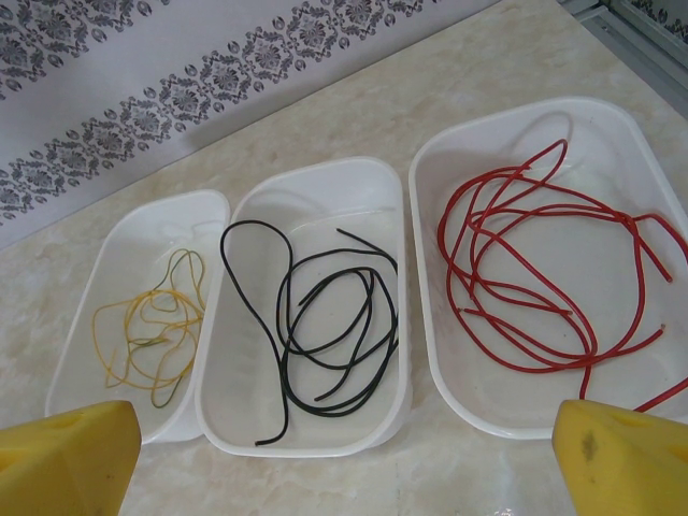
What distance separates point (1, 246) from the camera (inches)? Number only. 25.6
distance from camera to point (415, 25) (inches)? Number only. 20.2
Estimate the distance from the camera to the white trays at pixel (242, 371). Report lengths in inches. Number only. 14.2
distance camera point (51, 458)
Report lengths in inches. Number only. 2.7
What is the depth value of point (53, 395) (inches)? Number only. 14.6
